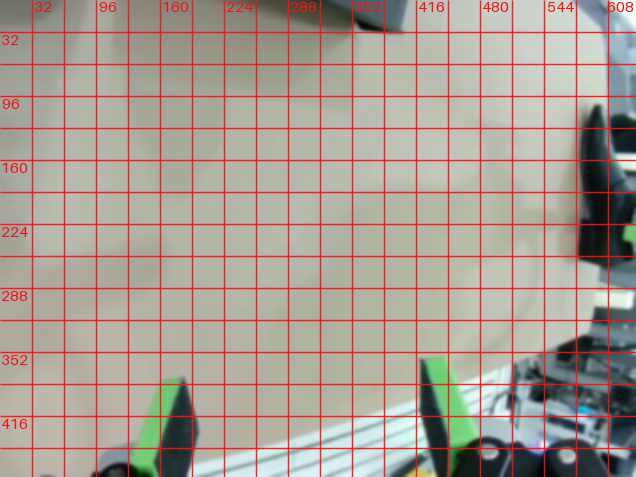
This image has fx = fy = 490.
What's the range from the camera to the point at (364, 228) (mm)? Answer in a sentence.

From the viewpoint of this photo, the point at (364, 228) is 455 millimetres away.

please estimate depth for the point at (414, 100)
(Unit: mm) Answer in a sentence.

In camera coordinates, the point at (414, 100) has a depth of 481 millimetres.

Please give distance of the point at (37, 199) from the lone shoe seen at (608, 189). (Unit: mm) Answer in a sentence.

The lone shoe seen at (608, 189) lies at a distance from the point at (37, 199) of about 780 millimetres.

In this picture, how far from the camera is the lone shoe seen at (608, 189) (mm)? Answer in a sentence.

By my estimate, the lone shoe seen at (608, 189) is 705 millimetres from the camera.

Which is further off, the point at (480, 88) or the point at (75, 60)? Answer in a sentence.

Of the point at (480, 88) and the point at (75, 60), the one with the larger depth is the point at (480, 88).

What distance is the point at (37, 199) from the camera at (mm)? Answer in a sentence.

By my estimate, the point at (37, 199) is 281 millimetres from the camera.

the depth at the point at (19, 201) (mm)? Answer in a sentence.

The scene depth at the point at (19, 201) is 274 millimetres.

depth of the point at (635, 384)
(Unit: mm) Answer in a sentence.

The distance between the camera and the point at (635, 384) comes out to 2123 millimetres.

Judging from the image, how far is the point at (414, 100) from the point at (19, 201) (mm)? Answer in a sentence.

Between the point at (414, 100) and the point at (19, 201), the distance is 372 millimetres.

